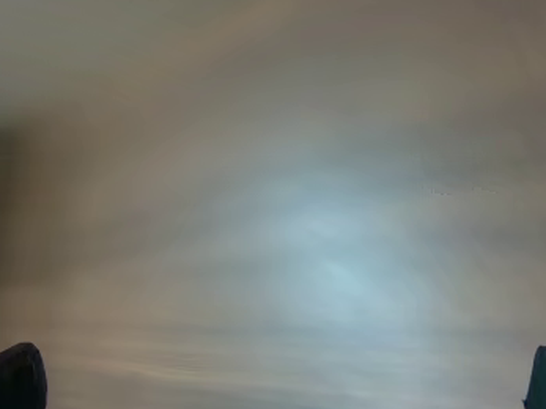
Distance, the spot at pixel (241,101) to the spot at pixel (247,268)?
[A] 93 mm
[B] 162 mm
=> B
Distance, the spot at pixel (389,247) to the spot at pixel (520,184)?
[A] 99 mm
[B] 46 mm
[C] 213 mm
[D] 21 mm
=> A
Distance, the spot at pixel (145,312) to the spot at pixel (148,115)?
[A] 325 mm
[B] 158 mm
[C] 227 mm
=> C
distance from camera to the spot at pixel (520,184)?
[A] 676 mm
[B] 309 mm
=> B
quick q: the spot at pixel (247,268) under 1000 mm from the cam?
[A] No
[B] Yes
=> B
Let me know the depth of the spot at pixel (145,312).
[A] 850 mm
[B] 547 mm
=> B
